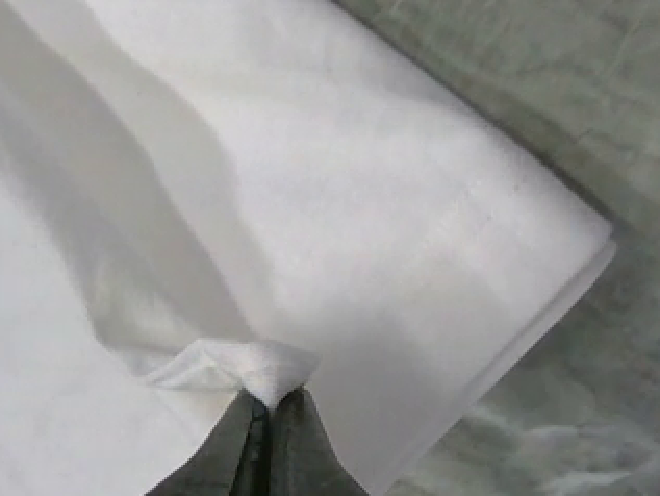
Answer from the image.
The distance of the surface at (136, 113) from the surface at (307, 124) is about 4.3 cm.
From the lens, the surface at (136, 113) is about 19.3 cm away.
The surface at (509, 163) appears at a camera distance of 17.0 cm.
